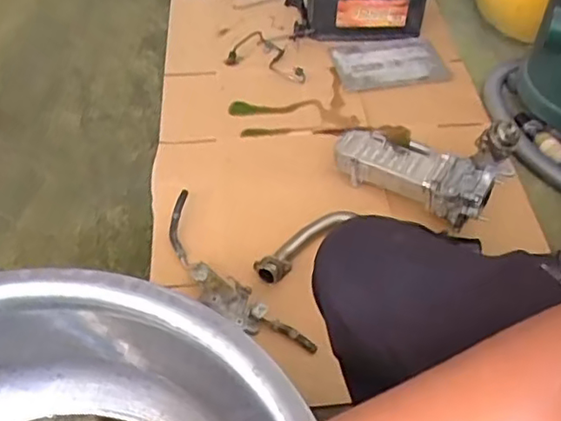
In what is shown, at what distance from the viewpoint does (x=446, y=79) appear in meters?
1.651

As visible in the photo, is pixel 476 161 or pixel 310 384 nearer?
pixel 310 384

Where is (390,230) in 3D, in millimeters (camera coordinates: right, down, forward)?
(98, 18, 546)

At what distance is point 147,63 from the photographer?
160.1 centimetres

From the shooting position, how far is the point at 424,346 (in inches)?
19.37

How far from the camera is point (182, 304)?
21.04 inches

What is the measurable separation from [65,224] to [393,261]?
0.890 metres

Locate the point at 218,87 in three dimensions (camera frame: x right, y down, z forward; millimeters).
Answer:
(-153, -306, 1539)

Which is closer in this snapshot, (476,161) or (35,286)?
(35,286)

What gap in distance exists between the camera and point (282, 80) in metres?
1.545

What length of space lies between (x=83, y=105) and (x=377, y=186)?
717 mm

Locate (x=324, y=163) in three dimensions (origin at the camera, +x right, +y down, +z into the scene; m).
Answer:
(0.103, -0.108, 1.424)

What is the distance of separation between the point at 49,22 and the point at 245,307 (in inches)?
37.70

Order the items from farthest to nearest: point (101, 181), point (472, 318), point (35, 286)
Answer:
1. point (101, 181)
2. point (35, 286)
3. point (472, 318)

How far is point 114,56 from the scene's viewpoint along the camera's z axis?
1591mm

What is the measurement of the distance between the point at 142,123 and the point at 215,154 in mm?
200

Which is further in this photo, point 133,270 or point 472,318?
point 133,270

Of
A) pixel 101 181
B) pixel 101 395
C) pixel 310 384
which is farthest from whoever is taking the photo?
pixel 101 181

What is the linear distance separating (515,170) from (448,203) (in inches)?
5.67

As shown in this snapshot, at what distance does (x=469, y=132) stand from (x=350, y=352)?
106.6 cm

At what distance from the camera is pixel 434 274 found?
49.3 centimetres

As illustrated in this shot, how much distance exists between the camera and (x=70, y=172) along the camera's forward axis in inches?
52.53

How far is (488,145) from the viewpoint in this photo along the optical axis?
115.5 cm
